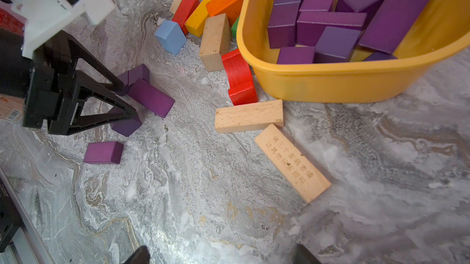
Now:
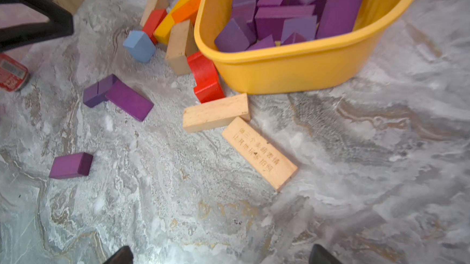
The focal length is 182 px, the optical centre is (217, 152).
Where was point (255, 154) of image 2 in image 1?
[288, 165]
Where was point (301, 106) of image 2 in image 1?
[338, 118]
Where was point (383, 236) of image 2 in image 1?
[413, 261]
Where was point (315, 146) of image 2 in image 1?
[350, 162]
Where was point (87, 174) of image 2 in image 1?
[118, 162]
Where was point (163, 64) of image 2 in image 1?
[193, 58]
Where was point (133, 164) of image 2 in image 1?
[162, 158]
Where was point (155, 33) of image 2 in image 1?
[187, 23]
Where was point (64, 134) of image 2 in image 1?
hidden
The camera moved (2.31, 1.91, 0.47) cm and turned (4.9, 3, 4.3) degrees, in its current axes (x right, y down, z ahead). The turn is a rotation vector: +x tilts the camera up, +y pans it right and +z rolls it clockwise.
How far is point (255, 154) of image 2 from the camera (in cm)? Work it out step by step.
In image 1: (288, 165)
Lens distortion: small
With the camera's turn undone = (288, 165) rotated by (-4.9, -3, -4.3) degrees = (279, 175)
Shift in x = 279 - 255 = 24 px
Pixels from centre = 279 - 217 = 62 px
Depth = (focal length × move right - pixels from centre × move ahead) / shift = (182 × 2.31 - 62 × 0.47) / 24 = (420.42 - 29.14) / 24 = 391.28 / 24 = 16.3 cm
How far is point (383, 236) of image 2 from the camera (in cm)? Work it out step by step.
In image 1: (413, 261)
Lens distortion: small, but non-square pixels can throw off triangulation
Depth by eye ≈ 12.8 cm
